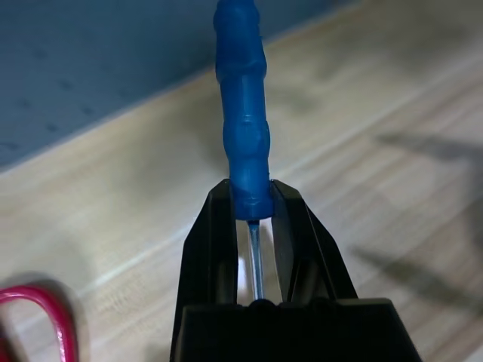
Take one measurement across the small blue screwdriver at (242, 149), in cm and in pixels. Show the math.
Real size ≈ 1.9 cm
Edges: (226, 150), (269, 148)
Apparent size = sqrt((269 - 226)^2 + (150 - 148)^2) = 43 px
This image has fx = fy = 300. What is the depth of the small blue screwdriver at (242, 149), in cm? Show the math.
Distance from the camera = focal length * real size / apparent size = 300 * 1.9 / 43 = 13.3 cm
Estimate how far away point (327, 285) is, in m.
0.077
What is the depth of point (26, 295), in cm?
16.0
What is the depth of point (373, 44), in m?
0.232
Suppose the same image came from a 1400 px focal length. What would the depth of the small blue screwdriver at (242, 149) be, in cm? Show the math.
Distance from the camera = focal length * real size / apparent size = 1400 * 1.9 / 43 = 61.9 cm
